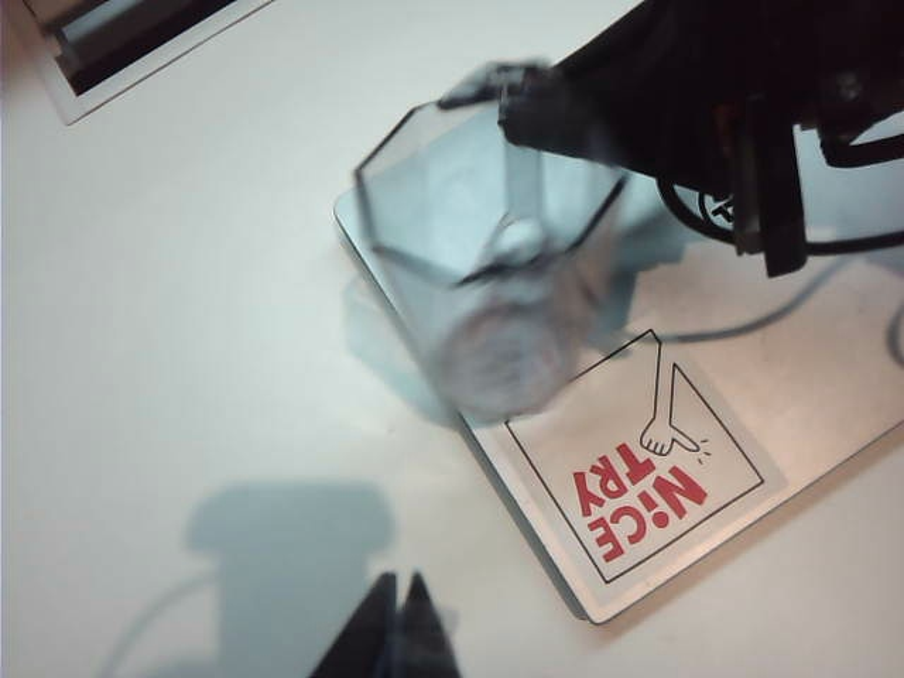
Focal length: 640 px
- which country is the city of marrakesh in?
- marrakesh is in morocco.
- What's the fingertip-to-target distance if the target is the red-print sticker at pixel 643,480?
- The gap is 19.2 cm.
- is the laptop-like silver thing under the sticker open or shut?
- shut
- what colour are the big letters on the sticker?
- the big letters are red.
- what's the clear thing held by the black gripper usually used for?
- holding drinks
